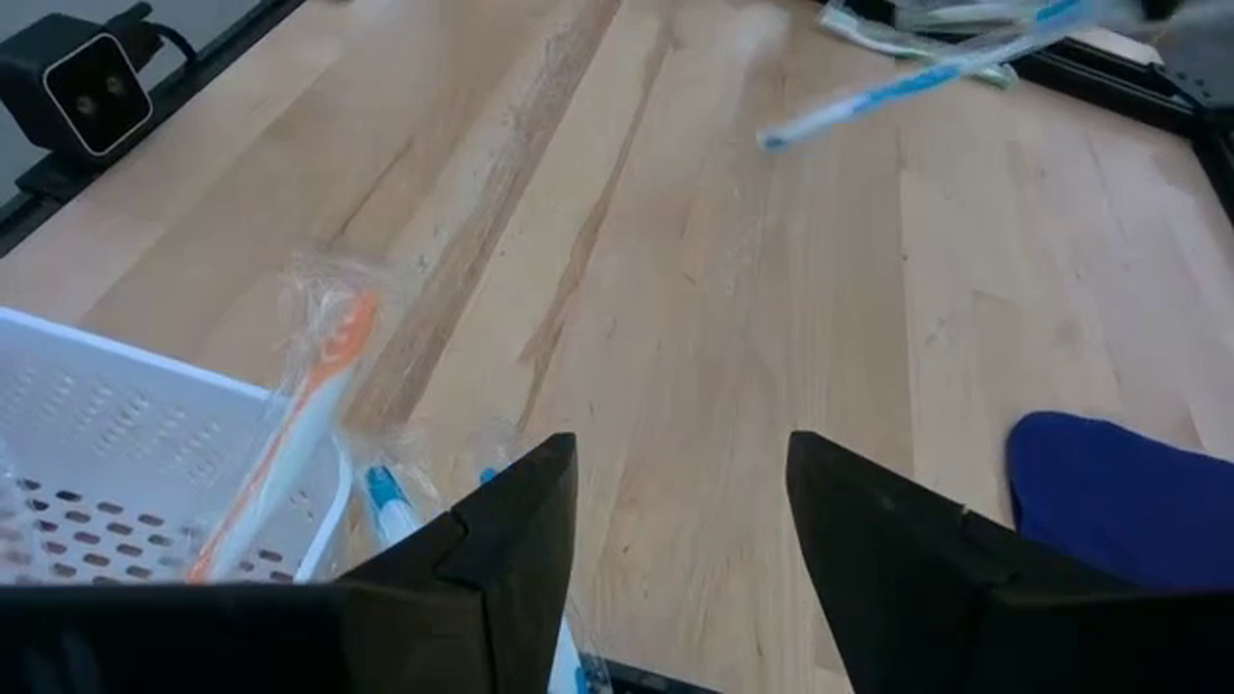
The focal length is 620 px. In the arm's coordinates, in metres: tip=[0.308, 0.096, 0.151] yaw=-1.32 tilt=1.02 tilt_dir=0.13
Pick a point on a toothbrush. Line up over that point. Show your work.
Toothbrush: at (290, 450)
Where the gripper would land: (570, 644)
Offset right in the picture ≈ -0.085 m
Offset up in the picture ≈ 0.024 m
Picture right, in the arm's axes = (cos(yaw), sin(yaw)) = (cos(-1.32), sin(-1.32)) = (0.248, -0.969)
Picture up, in the arm's axes = (-sin(yaw), cos(yaw)) = (0.969, 0.248)
Move = offset right * picture right + offset up * picture up = -0.085 * (0.248, -0.969) + 0.024 * (0.969, 0.248) = (0.002, 0.088) m
Target = tip + move = (0.308, 0.096) + (0.002, 0.088) = (0.310, 0.184) m
Length of the move = sqrt(0.002^2 + 0.088^2) = 0.088 m
Lined up before the move (within 0.02 m)? 0.088 >= 0.02, so no
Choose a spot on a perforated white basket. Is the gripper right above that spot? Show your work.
Perforated white basket: at (126, 425)
Where the gripper would land: (570, 644)
Offset right in the picture ≈ -0.147 m
Offset up in the picture ≈ 0.044 m
Picture right, in the arm's axes = (cos(yaw), sin(yaw)) = (cos(-1.32), sin(-1.32)) = (0.248, -0.969)
Picture up, in the arm's axes = (-sin(yaw), cos(yaw)) = (0.969, 0.248)
Move = offset right * picture right + offset up * picture up = -0.147 * (0.248, -0.969) + 0.044 * (0.969, 0.248) = (0.006, 0.153) m
Target = tip + move = (0.308, 0.096) + (0.006, 0.153) = (0.314, 0.249) m
Length of the move = sqrt(0.006^2 + 0.153^2) = 0.153 m
Lined up (within 0.02 m)? 0.153 >= 0.02, so no
